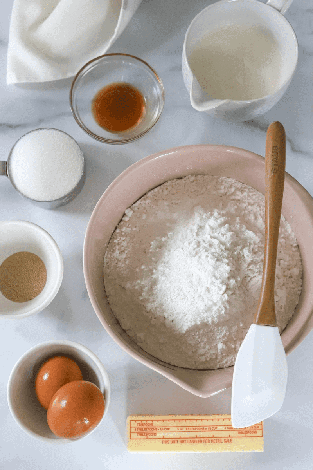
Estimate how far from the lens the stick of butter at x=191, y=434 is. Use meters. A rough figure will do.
approximately 0.54 m

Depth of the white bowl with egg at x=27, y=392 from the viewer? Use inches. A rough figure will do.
approximately 21 in

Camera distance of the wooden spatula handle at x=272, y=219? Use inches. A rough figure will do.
approximately 19 in

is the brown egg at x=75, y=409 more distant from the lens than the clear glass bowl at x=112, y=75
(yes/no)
no

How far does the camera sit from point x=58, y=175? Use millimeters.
approximately 533 mm

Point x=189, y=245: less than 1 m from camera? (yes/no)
yes

